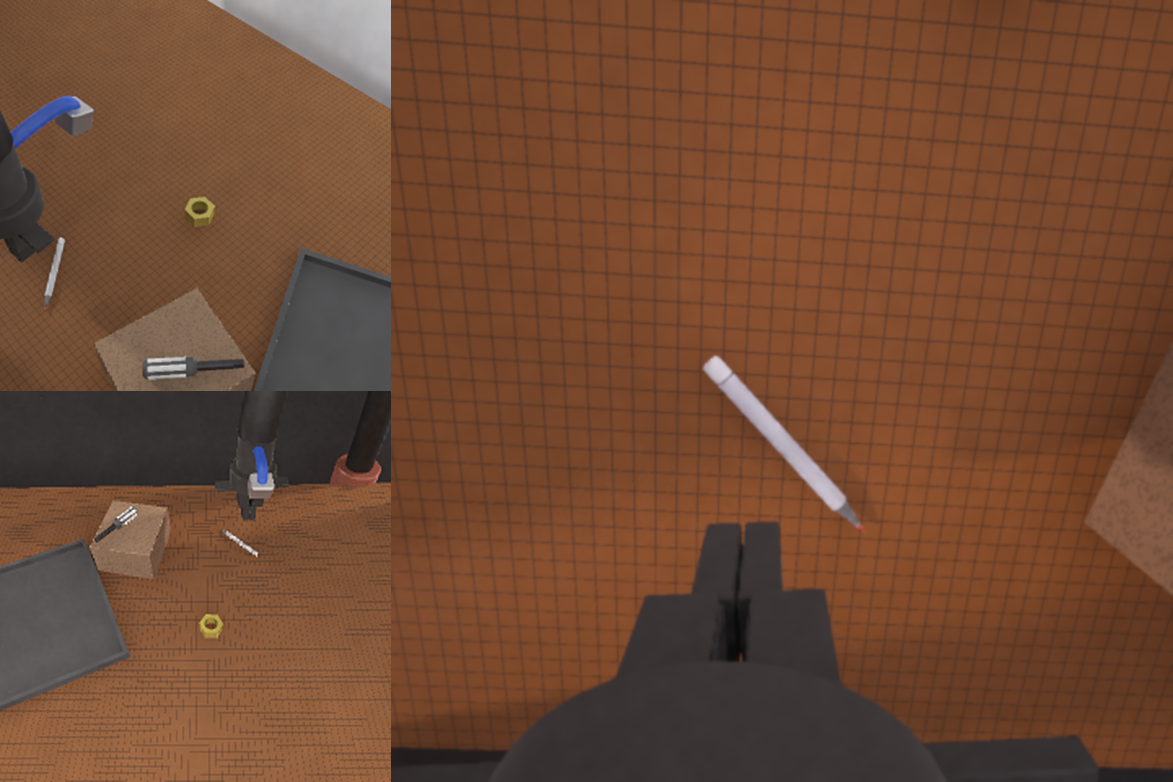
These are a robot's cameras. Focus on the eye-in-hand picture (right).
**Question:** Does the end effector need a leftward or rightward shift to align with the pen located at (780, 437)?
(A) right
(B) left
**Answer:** A

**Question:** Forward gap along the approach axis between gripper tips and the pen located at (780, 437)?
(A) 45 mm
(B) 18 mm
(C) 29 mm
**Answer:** A

